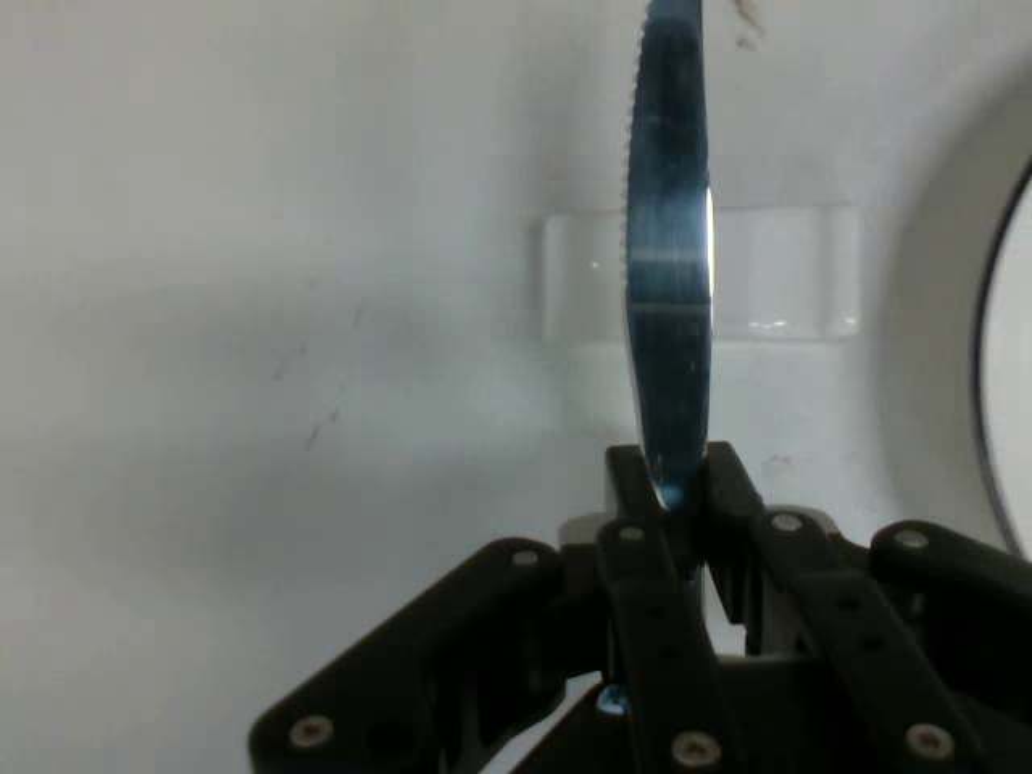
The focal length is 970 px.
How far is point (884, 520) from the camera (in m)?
0.240
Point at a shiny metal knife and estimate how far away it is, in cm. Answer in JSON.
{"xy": [668, 165], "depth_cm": 16.4}
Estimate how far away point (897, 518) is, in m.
0.239
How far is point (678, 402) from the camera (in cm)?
17.8
